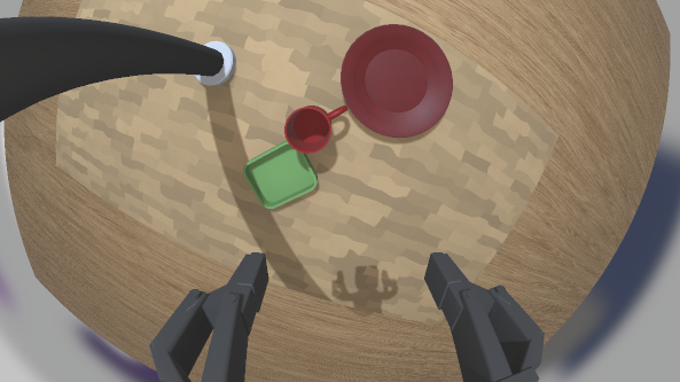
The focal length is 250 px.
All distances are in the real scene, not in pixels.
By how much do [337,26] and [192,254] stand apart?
5.992 ft

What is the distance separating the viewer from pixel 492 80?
1.413 ft

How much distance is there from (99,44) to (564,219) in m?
2.786

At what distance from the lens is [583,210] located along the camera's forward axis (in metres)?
1.636

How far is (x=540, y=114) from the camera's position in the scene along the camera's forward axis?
4.303 feet

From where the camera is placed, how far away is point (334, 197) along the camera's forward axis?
514 mm

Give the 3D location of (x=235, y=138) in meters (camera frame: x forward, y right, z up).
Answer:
(0.461, -0.209, 0.105)

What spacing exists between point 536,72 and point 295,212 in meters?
1.823

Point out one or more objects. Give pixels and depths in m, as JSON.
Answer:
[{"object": "tray", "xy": [280, 176], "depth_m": 0.490}, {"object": "plate", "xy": [396, 80], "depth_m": 0.429}, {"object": "mug", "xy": [310, 127], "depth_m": 0.457}]

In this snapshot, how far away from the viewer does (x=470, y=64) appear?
42.0cm

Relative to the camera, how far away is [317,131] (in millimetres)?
460

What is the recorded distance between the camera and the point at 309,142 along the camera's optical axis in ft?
1.532

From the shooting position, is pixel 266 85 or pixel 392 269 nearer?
pixel 266 85

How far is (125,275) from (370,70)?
275.7cm

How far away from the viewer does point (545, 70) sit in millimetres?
1195

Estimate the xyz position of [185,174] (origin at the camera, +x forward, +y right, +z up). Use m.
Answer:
(0.483, -0.347, 0.035)

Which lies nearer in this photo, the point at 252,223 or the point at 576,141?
the point at 252,223

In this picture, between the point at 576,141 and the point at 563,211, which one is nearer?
the point at 576,141
